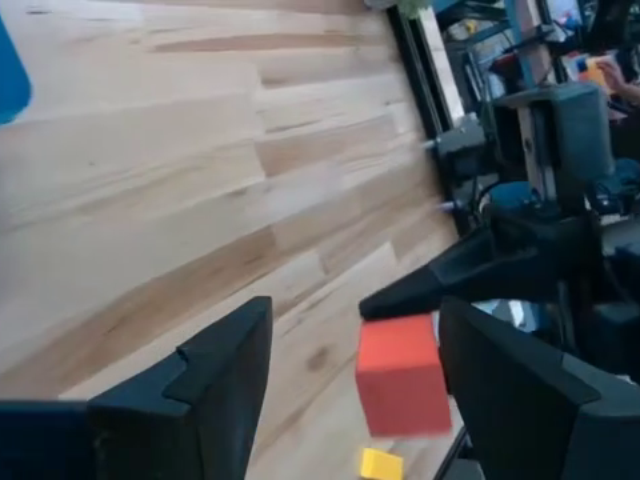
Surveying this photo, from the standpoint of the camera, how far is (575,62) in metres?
1.692

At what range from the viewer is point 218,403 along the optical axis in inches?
2.55

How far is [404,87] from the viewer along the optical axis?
70.2 cm

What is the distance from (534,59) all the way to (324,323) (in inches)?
58.32

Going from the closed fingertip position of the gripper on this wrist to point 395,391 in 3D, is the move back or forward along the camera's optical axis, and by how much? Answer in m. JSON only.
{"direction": "forward", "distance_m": 0.041}

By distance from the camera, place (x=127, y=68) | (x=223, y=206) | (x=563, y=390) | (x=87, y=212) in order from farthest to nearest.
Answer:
(x=223, y=206)
(x=127, y=68)
(x=87, y=212)
(x=563, y=390)

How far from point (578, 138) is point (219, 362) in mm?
147

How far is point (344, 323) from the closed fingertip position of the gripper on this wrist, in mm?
402

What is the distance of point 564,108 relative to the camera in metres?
0.150

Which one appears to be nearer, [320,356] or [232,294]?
[232,294]

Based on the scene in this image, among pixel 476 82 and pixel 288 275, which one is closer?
pixel 288 275

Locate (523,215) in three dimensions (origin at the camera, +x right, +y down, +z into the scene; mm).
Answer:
(82, -10, 172)

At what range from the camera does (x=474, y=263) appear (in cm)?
19.1

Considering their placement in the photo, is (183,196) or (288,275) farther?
(288,275)

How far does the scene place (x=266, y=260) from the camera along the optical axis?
433 millimetres

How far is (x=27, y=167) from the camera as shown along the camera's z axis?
294 millimetres

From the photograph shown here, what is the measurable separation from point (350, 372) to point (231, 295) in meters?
0.183

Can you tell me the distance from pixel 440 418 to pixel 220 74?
1.270ft

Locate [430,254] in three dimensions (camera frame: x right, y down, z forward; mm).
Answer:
(172, 22, 675)

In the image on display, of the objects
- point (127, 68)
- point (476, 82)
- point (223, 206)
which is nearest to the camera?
point (127, 68)

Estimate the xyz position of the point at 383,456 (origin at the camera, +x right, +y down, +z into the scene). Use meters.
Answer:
(0.073, 0.250, 0.493)

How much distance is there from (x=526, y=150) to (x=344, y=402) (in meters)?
0.380

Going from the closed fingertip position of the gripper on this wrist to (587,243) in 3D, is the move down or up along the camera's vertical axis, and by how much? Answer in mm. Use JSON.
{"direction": "up", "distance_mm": 19}

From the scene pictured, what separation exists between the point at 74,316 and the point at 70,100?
159mm

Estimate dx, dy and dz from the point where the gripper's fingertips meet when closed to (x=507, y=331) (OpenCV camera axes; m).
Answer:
(0.026, -0.002, -0.025)

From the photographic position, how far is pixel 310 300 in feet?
1.535

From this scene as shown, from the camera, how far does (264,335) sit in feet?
0.301
